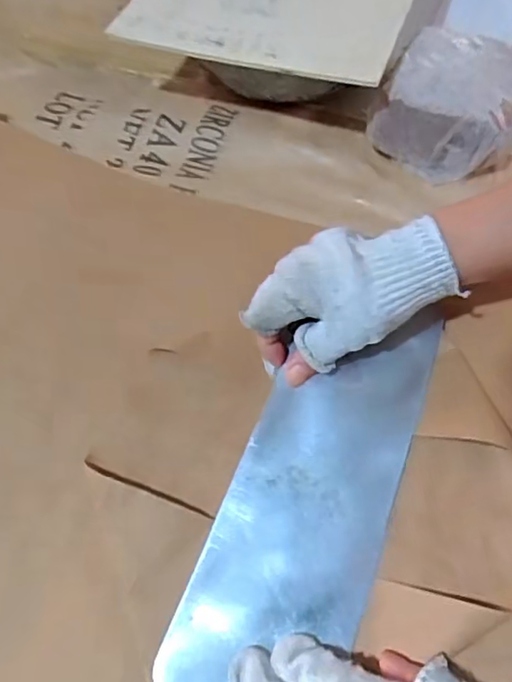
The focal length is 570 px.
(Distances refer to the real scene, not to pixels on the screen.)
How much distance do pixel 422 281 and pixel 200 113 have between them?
0.33 metres

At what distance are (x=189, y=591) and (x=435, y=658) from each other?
0.452ft

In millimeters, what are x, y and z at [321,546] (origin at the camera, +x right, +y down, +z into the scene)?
(40, 121, 332)

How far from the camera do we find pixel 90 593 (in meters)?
0.33

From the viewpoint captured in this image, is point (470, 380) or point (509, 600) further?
point (470, 380)

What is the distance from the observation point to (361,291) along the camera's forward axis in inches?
13.54

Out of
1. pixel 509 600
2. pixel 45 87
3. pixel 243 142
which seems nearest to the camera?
pixel 509 600

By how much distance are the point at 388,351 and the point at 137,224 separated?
0.23 m

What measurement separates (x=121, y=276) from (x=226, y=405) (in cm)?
14.1

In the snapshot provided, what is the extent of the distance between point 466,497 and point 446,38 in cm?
43.7

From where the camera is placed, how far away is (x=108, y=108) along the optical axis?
0.58 metres

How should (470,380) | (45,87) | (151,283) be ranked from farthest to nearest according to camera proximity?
(45,87) > (151,283) > (470,380)

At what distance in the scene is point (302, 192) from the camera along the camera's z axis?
504mm

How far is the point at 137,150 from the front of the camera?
559mm

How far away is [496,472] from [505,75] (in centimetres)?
35.2

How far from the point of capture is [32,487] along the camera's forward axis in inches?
14.71

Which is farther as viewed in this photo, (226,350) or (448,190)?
(448,190)

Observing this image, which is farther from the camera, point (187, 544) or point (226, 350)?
point (226, 350)

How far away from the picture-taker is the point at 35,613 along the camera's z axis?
0.34 metres

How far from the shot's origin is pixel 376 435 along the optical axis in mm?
360

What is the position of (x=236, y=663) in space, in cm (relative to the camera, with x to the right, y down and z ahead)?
(-0.8, 16.9, 30.4)

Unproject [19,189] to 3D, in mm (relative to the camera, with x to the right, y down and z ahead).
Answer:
(-174, -114, 466)

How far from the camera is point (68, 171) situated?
49.4cm
